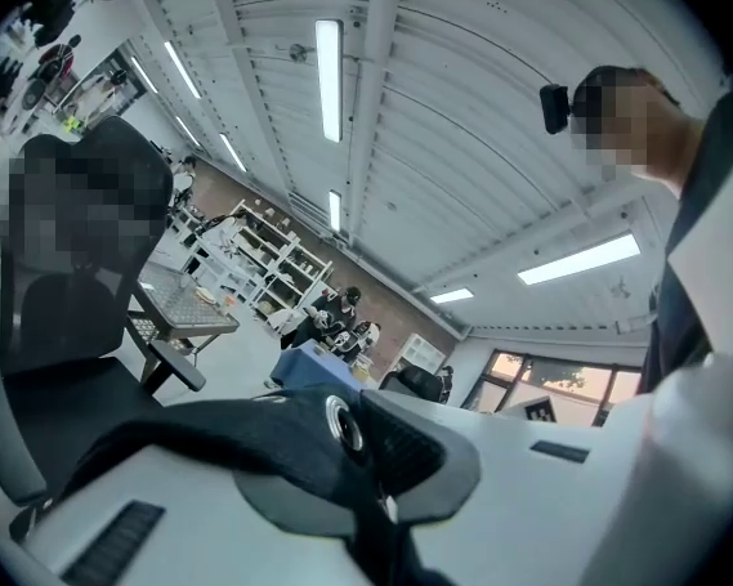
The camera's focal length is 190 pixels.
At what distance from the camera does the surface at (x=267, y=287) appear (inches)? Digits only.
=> 162.3
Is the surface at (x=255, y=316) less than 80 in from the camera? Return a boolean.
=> False
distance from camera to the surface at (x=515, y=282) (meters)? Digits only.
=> 2.501
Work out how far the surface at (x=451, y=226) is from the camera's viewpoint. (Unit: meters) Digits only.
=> 2.491
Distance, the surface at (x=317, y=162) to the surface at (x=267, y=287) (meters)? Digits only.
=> 2.847
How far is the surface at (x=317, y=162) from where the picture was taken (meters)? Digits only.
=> 2.965
